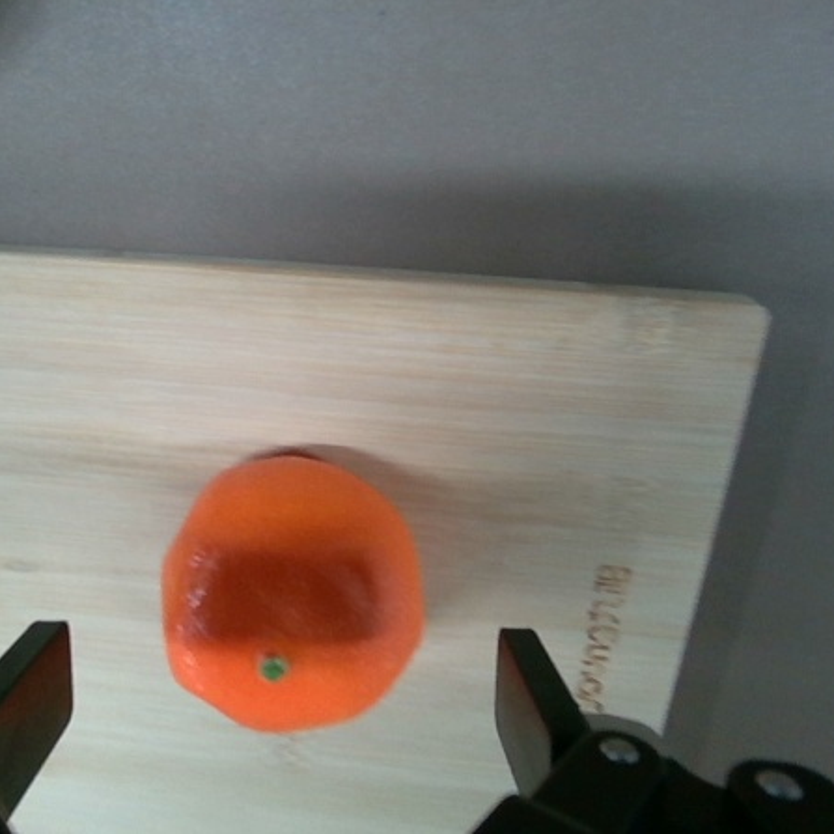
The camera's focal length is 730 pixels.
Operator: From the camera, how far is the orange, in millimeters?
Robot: 183
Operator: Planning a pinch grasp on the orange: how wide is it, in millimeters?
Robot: 70
